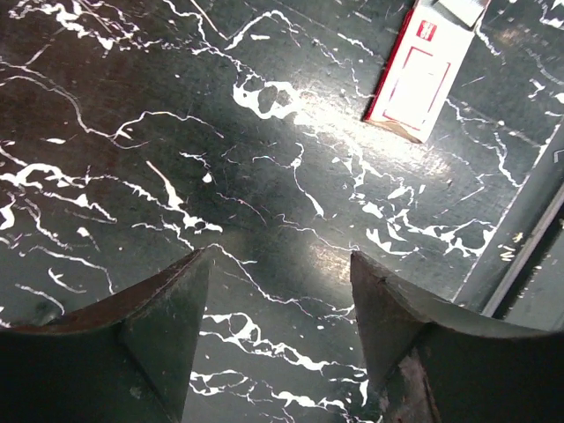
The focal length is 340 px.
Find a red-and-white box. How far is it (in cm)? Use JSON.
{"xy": [435, 37], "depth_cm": 19.8}
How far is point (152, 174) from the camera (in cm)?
21.9
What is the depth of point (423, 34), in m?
0.197
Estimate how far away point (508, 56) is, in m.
0.213
